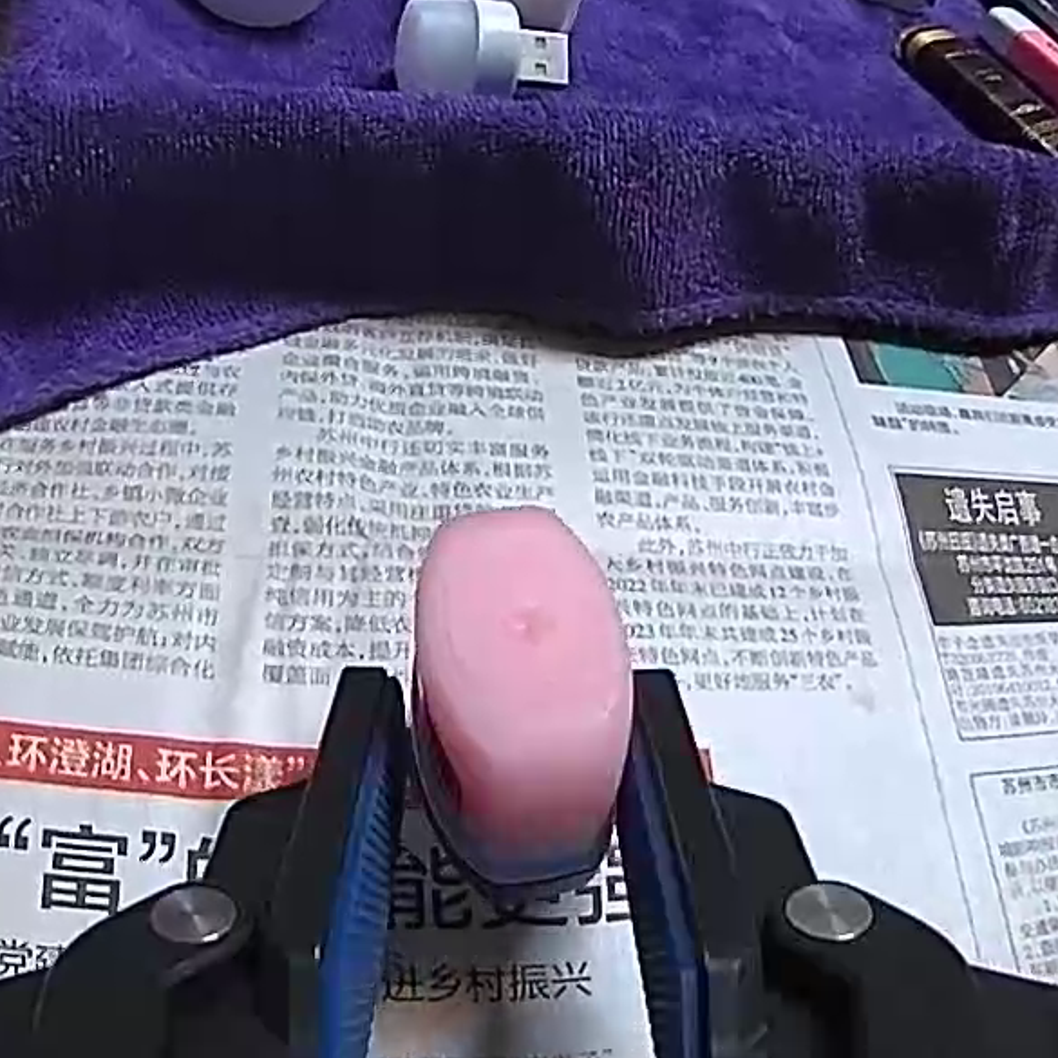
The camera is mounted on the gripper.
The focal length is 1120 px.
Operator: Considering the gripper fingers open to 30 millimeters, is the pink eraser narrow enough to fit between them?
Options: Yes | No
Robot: Yes
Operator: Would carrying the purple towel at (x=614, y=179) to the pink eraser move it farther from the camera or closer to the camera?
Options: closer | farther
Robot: closer
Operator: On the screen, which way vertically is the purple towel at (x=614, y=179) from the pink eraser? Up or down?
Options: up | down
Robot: up
